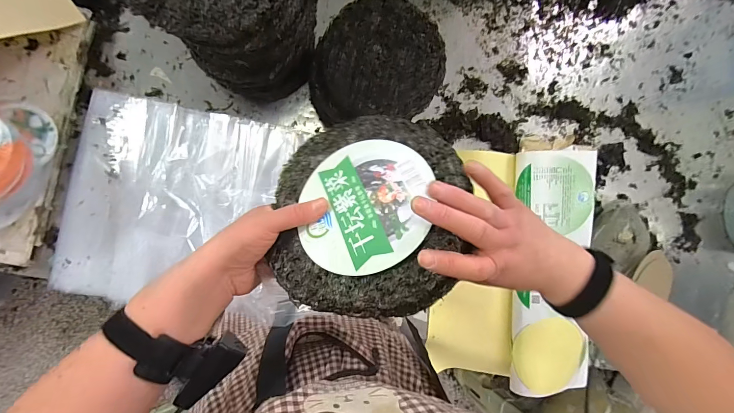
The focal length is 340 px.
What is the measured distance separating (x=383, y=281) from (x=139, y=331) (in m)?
0.205

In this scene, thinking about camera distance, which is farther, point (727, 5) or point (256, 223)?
point (727, 5)

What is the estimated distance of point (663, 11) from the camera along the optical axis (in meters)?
0.763

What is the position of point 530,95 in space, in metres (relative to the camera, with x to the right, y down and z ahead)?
(0.348, -0.237, 0.721)

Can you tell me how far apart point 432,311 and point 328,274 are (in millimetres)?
451

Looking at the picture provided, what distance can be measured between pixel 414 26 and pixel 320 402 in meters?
0.555

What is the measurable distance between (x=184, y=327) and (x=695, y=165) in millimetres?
1054

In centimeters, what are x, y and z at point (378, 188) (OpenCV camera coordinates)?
(1.1, -1.8, 32.5)

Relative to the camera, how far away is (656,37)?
76.2 centimetres

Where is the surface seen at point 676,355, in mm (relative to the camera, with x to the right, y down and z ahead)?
(273, 131, 297)

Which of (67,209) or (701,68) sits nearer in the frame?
(67,209)

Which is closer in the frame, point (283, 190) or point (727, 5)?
point (283, 190)

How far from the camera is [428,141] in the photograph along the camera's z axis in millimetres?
328

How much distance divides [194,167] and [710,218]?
1124mm

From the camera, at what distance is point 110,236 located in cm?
60.3

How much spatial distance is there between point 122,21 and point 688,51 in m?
1.182

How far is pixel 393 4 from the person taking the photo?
0.555m

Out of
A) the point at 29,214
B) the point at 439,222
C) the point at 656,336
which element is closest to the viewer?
the point at 439,222

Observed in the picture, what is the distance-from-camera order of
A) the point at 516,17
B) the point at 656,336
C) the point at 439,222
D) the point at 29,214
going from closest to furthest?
the point at 439,222 < the point at 656,336 < the point at 29,214 < the point at 516,17

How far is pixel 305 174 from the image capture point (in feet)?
1.192

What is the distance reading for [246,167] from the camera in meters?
0.622

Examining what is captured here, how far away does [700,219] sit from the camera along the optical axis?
78.0cm

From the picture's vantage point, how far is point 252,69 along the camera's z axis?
500mm
